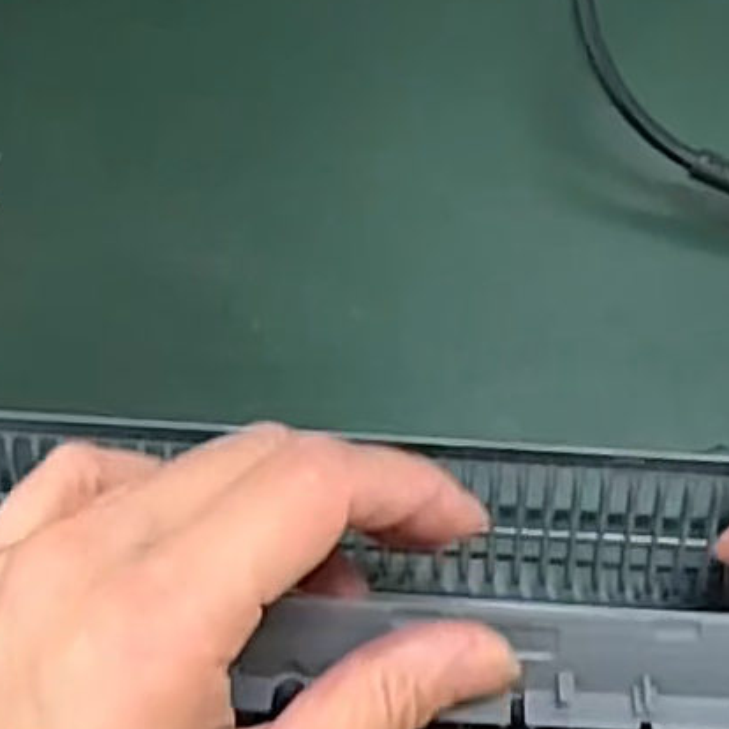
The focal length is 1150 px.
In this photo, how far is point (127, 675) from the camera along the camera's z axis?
0.20 meters

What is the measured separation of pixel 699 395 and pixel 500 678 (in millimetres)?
147

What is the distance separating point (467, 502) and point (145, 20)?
0.879 feet

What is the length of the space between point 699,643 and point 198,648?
0.362 ft

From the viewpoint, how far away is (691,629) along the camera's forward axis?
0.812ft

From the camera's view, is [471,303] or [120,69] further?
[120,69]

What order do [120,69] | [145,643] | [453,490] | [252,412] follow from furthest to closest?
[120,69] > [252,412] > [453,490] > [145,643]

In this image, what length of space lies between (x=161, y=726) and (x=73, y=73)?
28.7 cm

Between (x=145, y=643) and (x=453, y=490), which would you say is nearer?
(x=145, y=643)

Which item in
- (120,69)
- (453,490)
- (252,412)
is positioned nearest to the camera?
(453,490)

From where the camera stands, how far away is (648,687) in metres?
0.25

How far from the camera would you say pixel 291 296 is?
14.97 inches

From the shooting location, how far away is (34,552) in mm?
218

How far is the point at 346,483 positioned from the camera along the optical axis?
0.726ft

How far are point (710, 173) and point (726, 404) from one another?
73 mm

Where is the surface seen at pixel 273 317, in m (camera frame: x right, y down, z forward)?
(-0.029, -0.015, 0.376)

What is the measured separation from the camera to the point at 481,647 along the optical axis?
0.793 feet

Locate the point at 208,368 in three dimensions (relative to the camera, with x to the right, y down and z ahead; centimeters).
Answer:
(-4.8, 0.1, 36.3)

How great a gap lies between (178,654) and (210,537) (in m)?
0.02

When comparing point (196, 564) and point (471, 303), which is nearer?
point (196, 564)

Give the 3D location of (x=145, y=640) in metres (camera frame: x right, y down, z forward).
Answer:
(-0.036, 0.046, 0.199)

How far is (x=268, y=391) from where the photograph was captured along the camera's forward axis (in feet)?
1.17

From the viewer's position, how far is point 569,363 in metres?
0.37
